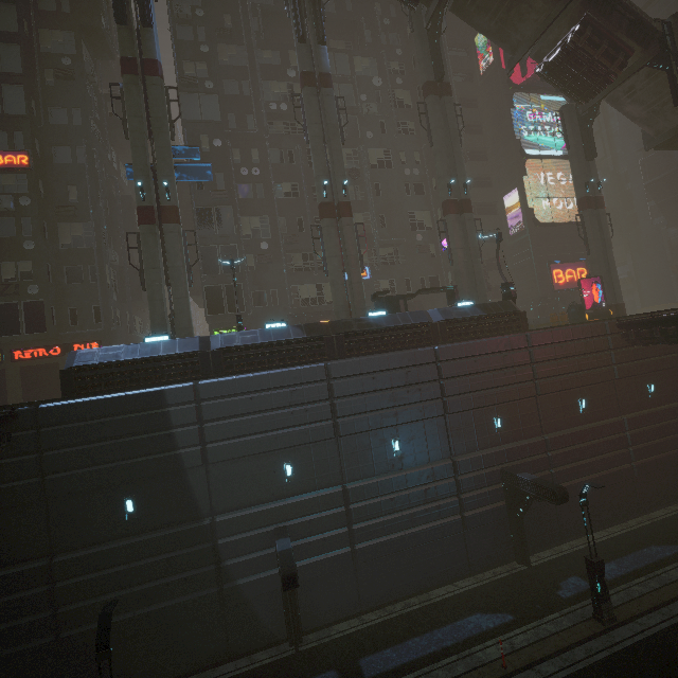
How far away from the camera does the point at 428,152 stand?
31.5 m

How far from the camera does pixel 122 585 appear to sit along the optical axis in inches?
537

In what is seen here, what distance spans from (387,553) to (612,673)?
8599 mm

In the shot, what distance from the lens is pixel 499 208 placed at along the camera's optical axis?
36.6 m

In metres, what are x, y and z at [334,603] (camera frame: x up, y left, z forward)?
(-12.31, 0.22, 15.79)

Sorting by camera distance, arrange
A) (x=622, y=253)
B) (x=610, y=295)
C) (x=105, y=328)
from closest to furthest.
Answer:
1. (x=105, y=328)
2. (x=610, y=295)
3. (x=622, y=253)

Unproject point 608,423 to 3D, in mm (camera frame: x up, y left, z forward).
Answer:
(-5089, -16291, 20484)

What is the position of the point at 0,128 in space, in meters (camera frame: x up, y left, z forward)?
(14.07, 22.65, 22.69)

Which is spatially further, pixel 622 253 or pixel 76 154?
pixel 622 253

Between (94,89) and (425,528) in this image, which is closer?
(425,528)

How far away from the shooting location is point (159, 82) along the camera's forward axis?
20125mm

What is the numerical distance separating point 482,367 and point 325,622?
1465 centimetres

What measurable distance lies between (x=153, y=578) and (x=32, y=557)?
14.9ft

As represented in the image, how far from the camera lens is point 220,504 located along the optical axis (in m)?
15.0

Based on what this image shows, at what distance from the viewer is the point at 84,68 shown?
26.0 m

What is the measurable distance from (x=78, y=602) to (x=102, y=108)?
114 feet

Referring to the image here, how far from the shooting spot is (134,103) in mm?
19656

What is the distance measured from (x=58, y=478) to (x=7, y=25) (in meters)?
31.4

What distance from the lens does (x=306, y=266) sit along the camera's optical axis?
2841 centimetres

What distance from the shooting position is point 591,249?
2747 centimetres

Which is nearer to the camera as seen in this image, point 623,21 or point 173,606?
point 173,606

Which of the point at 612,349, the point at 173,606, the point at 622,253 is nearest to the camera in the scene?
the point at 173,606

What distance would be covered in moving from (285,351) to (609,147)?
219 ft
